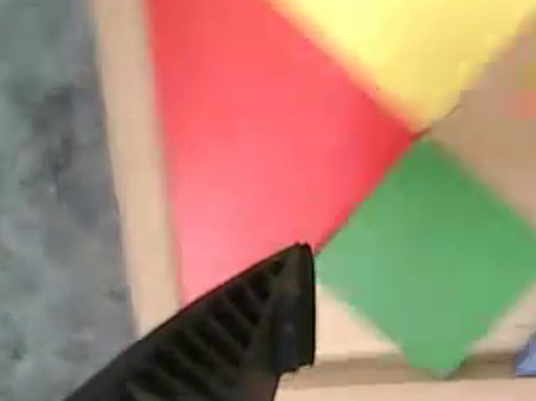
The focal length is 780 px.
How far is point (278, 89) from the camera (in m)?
0.14
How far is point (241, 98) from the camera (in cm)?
14.6
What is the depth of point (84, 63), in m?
0.16
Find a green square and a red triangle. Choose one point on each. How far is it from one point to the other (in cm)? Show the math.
Green square: pixel (431, 257), depth ≈ 15.0 cm
Red triangle: pixel (276, 144), depth ≈ 14.8 cm
Difference in the image plane ≈ 3.7 cm
Depth difference = 15.0 - 14.8 = 0.2 cm
Straight-line distance = √(difference in the image plane² + depth difference²) = √(3.7² + 0.2²) = 3.7 cm
